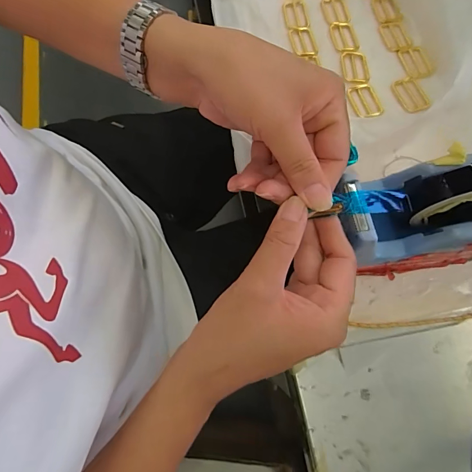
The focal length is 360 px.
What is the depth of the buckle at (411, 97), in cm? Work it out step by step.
Endpoints: (400, 79), (420, 112)
Real size ≈ 4.4 cm
Apparent size = √((420 - 400)² + (112 - 79)²) = 39 px
Depth = focal length · real size / apparent size = 360 · 4.4 / 39 = 40.6 cm
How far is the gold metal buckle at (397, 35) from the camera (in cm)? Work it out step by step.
Endpoints: (389, 23), (401, 51)
Real size ≈ 3.7 cm
Apparent size = √((401 - 389)² + (51 - 23)²) = 30 px
Depth = focal length · real size / apparent size = 360 · 3.7 / 30 = 44.4 cm
